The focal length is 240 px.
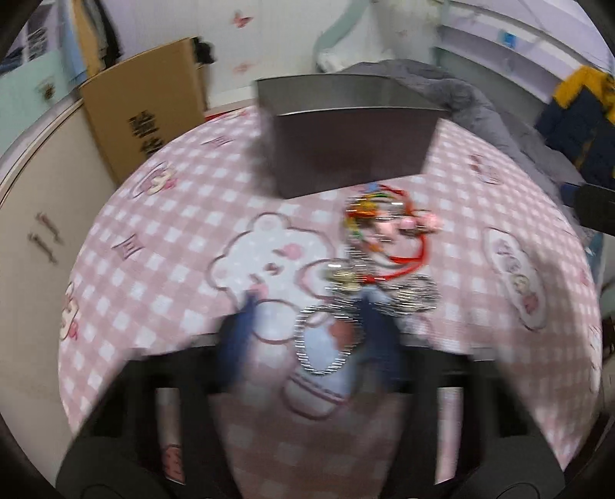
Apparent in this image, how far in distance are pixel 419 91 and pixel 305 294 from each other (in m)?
1.25

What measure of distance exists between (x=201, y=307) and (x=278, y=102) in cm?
18.5

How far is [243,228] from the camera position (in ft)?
0.51

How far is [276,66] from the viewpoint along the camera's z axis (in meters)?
1.25

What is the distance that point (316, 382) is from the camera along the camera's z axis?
0.10 meters

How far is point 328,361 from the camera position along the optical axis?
10.6 centimetres

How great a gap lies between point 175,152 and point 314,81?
0.16 metres

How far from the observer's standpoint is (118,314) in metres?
0.11

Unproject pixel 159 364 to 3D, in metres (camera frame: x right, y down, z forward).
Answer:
(-0.053, 0.045, 0.062)

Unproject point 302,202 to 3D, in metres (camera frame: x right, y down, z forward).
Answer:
(-0.005, -0.026, 0.173)

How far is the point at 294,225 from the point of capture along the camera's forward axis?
0.16 metres

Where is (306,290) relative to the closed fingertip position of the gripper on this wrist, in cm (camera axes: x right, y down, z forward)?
(-0.1, -0.5, 0.0)

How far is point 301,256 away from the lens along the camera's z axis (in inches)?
5.67

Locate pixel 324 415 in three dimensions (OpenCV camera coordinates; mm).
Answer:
(7, 84, 88)

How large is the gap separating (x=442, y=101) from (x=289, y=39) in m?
1.01

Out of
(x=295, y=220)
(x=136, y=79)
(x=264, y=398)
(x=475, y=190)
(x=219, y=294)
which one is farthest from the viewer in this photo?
(x=136, y=79)

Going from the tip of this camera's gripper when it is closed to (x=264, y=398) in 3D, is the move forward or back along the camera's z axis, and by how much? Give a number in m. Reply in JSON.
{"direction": "back", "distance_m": 0.038}

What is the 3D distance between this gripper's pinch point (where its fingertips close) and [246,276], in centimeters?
3.9

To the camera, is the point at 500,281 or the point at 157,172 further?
the point at 157,172

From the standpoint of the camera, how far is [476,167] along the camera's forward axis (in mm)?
219

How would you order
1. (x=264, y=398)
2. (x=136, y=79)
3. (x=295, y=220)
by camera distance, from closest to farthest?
(x=264, y=398)
(x=295, y=220)
(x=136, y=79)

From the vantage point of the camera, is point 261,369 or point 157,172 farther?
point 157,172

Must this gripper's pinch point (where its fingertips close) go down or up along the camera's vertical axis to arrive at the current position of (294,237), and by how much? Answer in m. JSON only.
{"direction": "up", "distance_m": 0.035}

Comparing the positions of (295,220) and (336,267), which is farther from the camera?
(295,220)

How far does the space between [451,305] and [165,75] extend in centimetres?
92.3

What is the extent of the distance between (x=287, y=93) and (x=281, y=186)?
101 millimetres

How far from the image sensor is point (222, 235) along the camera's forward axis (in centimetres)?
15.2
